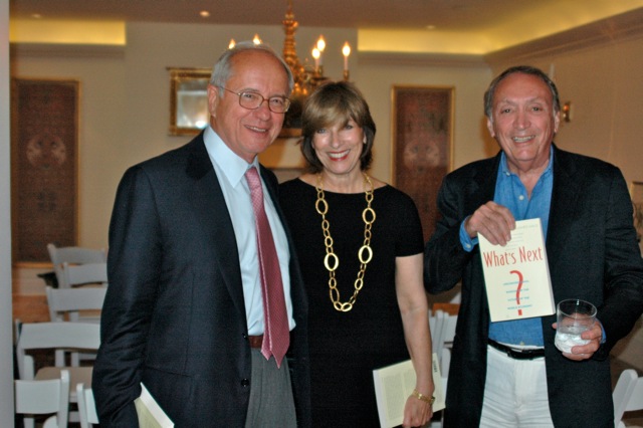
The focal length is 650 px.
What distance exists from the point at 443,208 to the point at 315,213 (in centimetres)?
43

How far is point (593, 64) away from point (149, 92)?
5.28 metres

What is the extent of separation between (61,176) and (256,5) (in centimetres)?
373

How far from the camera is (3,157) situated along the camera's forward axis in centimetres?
205

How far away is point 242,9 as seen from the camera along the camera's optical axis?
283 inches

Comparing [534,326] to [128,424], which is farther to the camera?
[534,326]

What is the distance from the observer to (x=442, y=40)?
9.14 metres

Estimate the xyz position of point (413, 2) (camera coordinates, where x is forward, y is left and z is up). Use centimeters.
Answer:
(669, -94, 217)

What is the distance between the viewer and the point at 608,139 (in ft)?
20.7

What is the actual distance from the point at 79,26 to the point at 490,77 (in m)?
5.65

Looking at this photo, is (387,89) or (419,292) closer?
(419,292)

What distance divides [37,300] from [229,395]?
7.56 m

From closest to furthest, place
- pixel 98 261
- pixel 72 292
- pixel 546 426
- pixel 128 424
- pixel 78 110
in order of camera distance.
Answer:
pixel 128 424 < pixel 546 426 < pixel 72 292 < pixel 98 261 < pixel 78 110

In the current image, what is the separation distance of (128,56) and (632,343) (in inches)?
260

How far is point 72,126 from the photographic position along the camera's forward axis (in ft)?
28.6

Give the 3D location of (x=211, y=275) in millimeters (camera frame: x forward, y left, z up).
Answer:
(1688, 285, -160)

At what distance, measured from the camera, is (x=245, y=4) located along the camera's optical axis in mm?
6914

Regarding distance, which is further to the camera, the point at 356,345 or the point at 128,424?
the point at 356,345

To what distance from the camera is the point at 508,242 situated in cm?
190

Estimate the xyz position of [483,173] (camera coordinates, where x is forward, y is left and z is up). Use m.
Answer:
(2.12, -0.53, 0.13)

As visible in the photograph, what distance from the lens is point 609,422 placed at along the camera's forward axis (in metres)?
1.95

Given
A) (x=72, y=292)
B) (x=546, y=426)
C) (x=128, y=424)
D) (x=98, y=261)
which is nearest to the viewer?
(x=128, y=424)

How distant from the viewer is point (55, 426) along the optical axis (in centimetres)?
222
